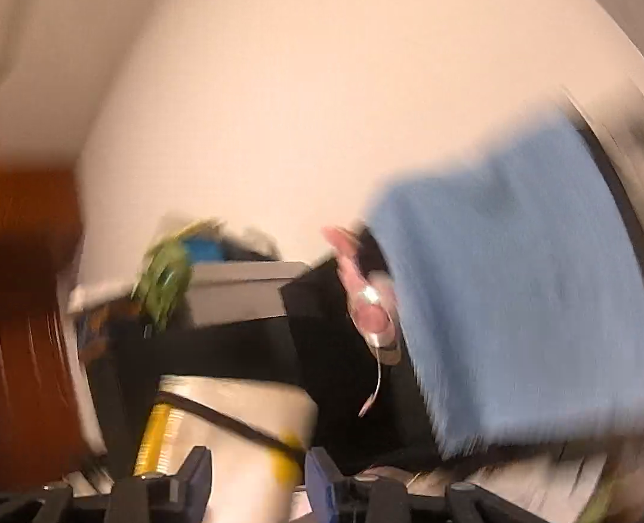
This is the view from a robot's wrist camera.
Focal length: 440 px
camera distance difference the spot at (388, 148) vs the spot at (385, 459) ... 0.201 m
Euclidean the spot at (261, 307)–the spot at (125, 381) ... 0.312 m
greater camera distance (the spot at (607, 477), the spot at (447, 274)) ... The spot at (447, 274)
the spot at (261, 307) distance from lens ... 0.844 m
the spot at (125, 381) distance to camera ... 0.605 m
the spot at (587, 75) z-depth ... 0.555 m
